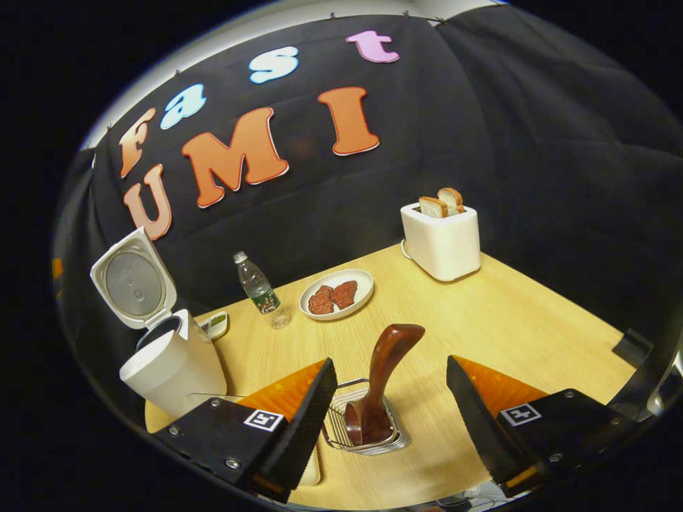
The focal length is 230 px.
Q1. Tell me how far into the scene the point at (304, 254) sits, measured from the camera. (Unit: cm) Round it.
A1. 81 cm

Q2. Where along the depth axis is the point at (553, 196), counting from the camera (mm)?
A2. 486 mm

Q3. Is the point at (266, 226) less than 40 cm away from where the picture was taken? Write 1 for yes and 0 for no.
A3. 0

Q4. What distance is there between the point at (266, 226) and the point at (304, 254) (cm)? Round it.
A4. 18 cm

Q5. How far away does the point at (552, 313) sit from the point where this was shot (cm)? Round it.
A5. 25 cm

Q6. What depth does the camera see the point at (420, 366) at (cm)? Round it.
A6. 30 cm

